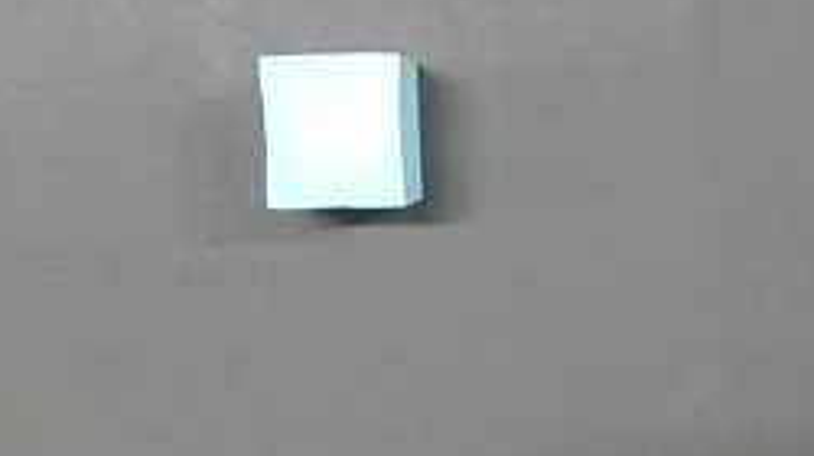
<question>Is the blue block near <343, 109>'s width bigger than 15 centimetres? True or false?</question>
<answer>False.</answer>
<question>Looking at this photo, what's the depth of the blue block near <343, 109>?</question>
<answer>I'd estimate 20.2 inches.</answer>
